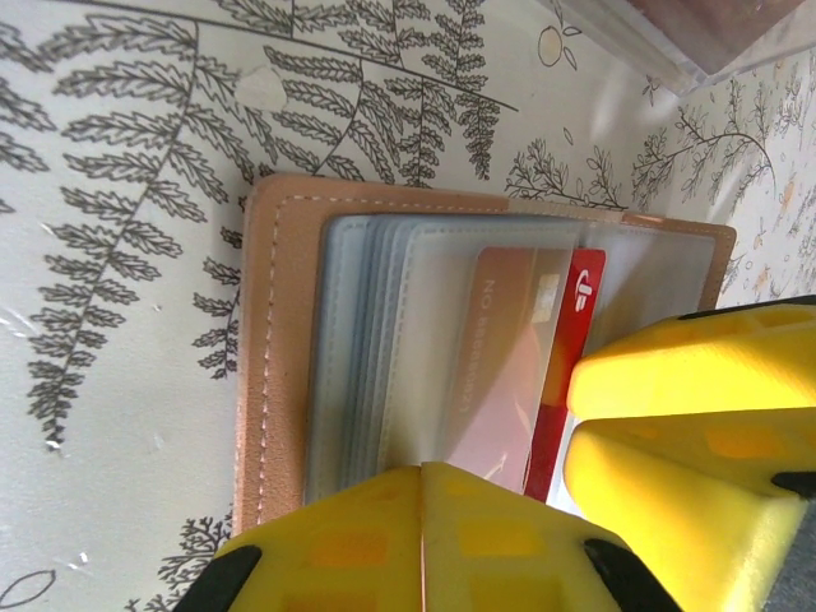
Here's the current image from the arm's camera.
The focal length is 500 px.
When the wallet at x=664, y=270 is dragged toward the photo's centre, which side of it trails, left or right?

right

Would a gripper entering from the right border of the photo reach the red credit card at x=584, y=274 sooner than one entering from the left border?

yes

